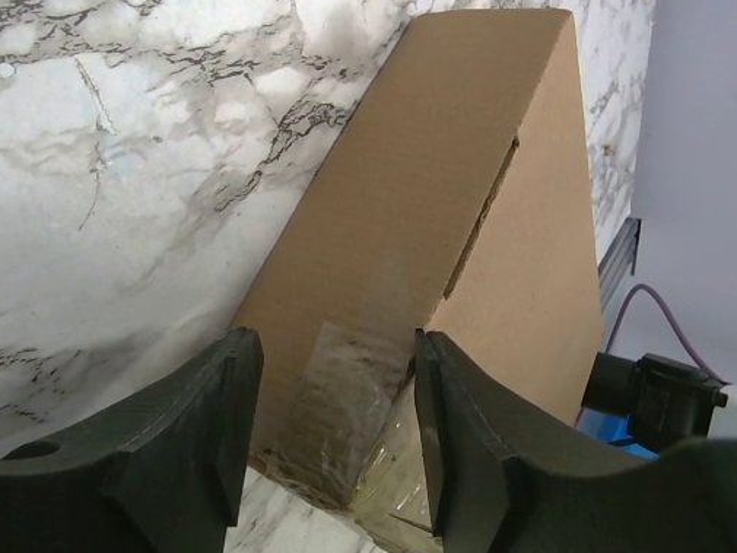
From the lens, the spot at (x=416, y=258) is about 167 mm away.
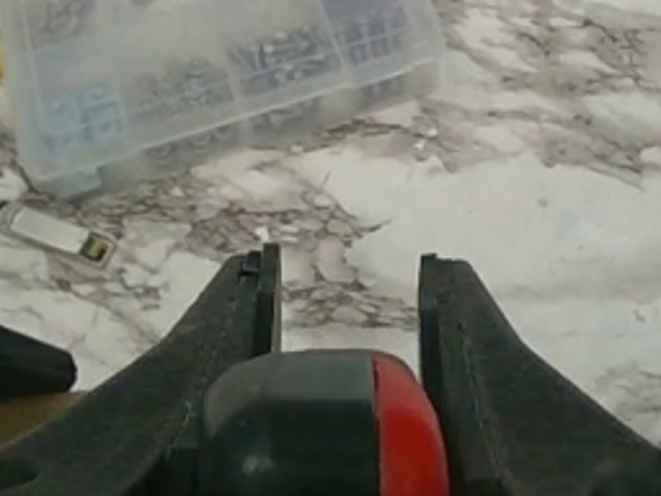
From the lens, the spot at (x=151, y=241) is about 481 mm away.
